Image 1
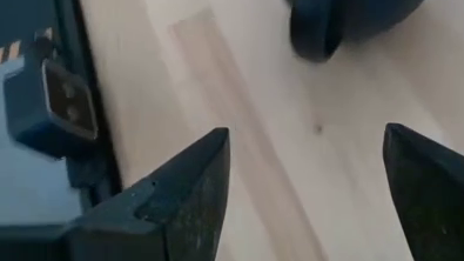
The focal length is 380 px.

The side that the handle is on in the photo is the right.
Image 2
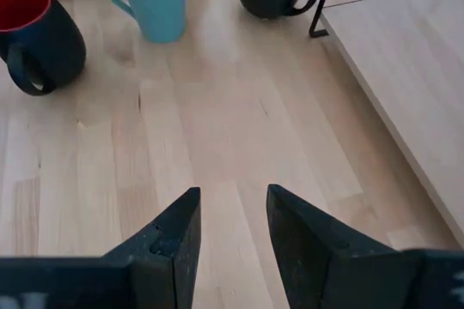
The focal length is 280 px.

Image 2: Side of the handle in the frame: left.
